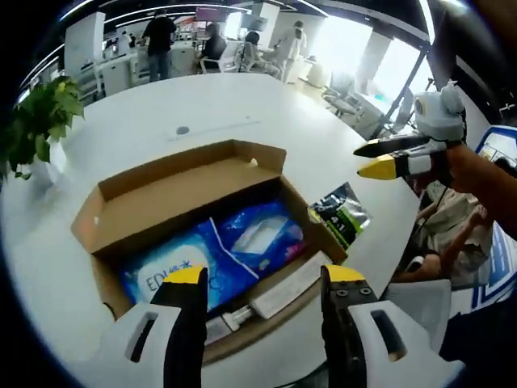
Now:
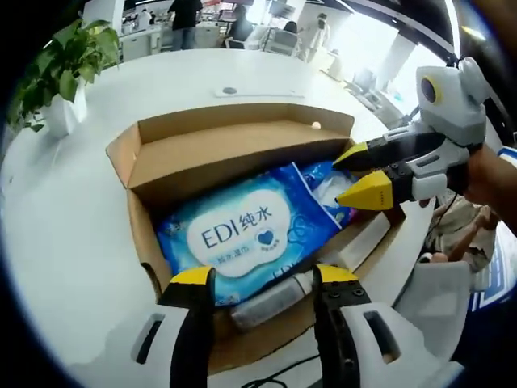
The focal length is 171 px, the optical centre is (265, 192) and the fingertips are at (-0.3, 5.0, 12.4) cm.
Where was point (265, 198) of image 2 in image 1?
[189, 252]
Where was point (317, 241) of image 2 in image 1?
[234, 289]
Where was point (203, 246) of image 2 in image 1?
[148, 289]
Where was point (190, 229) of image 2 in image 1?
[139, 276]
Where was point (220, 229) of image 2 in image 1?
[157, 277]
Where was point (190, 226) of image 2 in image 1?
[139, 274]
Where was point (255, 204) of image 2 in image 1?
[181, 258]
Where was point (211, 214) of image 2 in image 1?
[152, 265]
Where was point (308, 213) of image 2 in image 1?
[226, 265]
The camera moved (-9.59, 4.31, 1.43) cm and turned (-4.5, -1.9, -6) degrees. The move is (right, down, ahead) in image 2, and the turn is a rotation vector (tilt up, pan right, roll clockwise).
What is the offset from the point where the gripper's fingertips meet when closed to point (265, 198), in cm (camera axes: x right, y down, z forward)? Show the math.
Match in image 1: (189, 252)
Lens distortion: too large to triangulate
Depth ≈ 18.1 cm
Right of the camera = (x − centre x) × depth ÷ focal length = (265 − 265) × 18.1 ÷ 171 = 0.0 cm
Down from the camera = (y − centre y) × depth ÷ focal length = (198 − 192) × 18.1 ÷ 171 = 0.6 cm
Offset = (right, down, depth) − fingertips = (0.0, 0.6, 18.1) − (-0.3, 5.0, 12.4) = (0.3, -4.4, 5.7) cm
Would the fingertips close on that exact spot? no
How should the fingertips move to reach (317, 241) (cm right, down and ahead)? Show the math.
Match in image 1: (234, 289)
Lens distortion: too large to triangulate
Depth ≈ 16.9 cm
Right of the camera ≈ 5.5 cm
Down from the camera ≈ 5.1 cm
Offset = (right, down, depth) − fingertips = (5.5, 5.1, 16.9) − (-0.3, 5.0, 12.4) = (5.8, 0.1, 4.5) cm
Would the fingertips close on that exact spot? no
